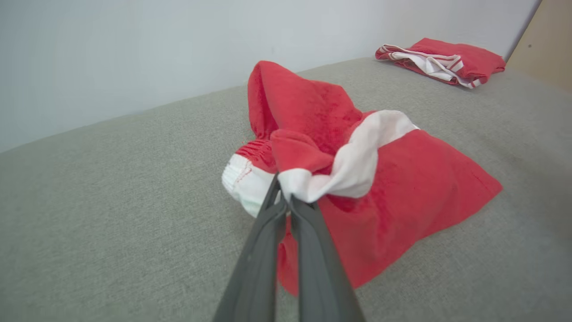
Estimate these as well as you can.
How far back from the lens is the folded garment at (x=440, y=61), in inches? 14 inches
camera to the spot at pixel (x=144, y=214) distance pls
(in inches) 7 inches
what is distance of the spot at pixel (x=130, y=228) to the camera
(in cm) 18 centimetres
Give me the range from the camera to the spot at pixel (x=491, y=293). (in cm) 15 centimetres
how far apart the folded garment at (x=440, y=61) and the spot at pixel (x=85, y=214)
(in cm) 51 centimetres
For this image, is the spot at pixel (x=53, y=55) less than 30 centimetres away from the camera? No
